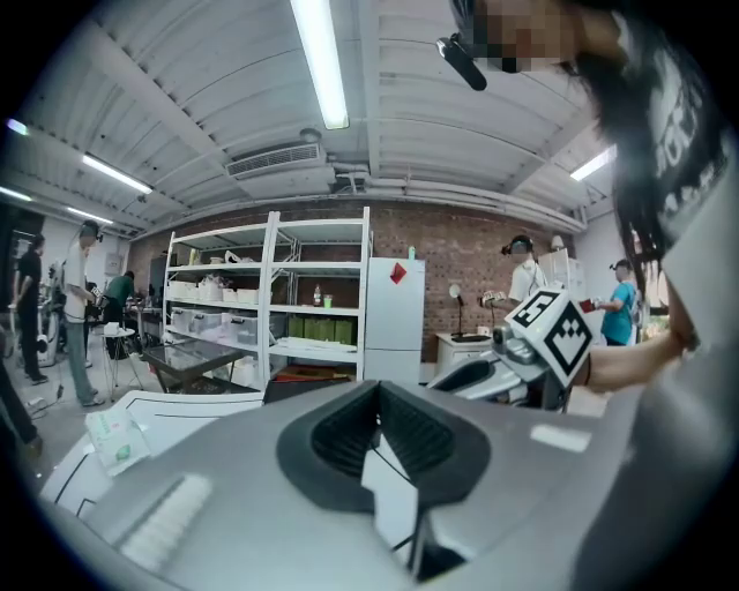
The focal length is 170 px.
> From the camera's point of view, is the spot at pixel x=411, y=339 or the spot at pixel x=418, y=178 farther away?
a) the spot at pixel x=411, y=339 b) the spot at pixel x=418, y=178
b
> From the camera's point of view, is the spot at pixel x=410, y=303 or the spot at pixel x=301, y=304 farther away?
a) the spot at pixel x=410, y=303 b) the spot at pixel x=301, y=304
b
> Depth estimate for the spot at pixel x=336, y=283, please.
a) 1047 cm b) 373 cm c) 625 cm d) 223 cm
d
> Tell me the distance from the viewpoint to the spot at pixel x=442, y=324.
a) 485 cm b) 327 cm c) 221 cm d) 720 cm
c
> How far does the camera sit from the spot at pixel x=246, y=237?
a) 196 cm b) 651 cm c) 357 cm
a
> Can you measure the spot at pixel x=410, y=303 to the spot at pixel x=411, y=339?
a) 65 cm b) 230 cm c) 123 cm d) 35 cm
d
